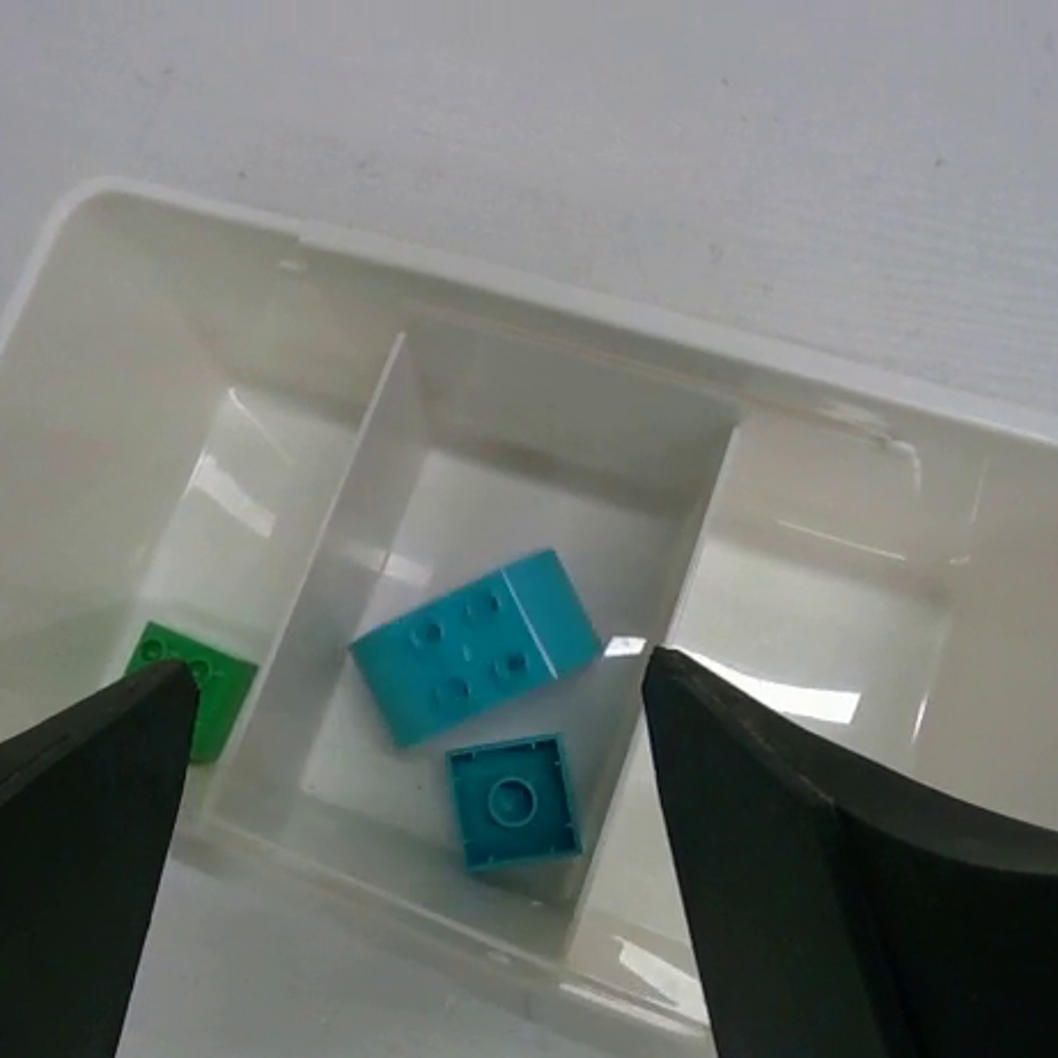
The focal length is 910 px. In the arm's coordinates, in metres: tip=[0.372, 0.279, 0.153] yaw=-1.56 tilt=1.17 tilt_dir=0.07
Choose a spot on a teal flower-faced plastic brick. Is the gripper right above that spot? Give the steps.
Teal flower-faced plastic brick: at (515, 632)
Where the gripper would land: (484, 736)
Error right in the picture ≈ 0.010 m
Error up in the picture ≈ 0.024 m
Picture right, in the arm's axes = (cos(yaw), sin(yaw)) = (cos(-1.56), sin(-1.56)) = (0.011, -1.000)
Picture up, in the arm's axes = (-sin(yaw), cos(yaw)) = (1.000, 0.011)
Move = error right × picture right + error up × picture up = 0.010 × (0.011, -1.000) + 0.024 × (1.000, 0.011) = (0.024, -0.010) m
Goal = tip + move = (0.372, 0.279) + (0.024, -0.010) = (0.396, 0.269) m
Length of the move = √(0.024² + (-0.010)²) = 0.026 m
Lined up (within 0.02 m)? 0.026 ≥ 0.02, so no
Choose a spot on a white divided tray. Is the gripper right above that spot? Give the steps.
White divided tray: at (249, 430)
Where the gripper would land: (484, 736)
Error right in the picture ≈ -0.079 m
Error up in the picture ≈ 0.104 m
Picture right, in the arm's axes = (cos(yaw), sin(yaw)) = (cos(-1.56), sin(-1.56)) = (0.011, -1.000)
Picture up, in the arm's axes = (-sin(yaw), cos(yaw)) = (1.000, 0.011)
Move = error right × picture right + error up × picture up = -0.079 × (0.011, -1.000) + 0.104 × (1.000, 0.011) = (0.103, 0.080) m
Goal = tip + move = (0.372, 0.279) + (0.103, 0.080) = (0.475, 0.359) m
Length of the move = √(0.103² + 0.080²) = 0.130 m
Lined up (within 0.02 m)? 0.130 ≥ 0.02, so no
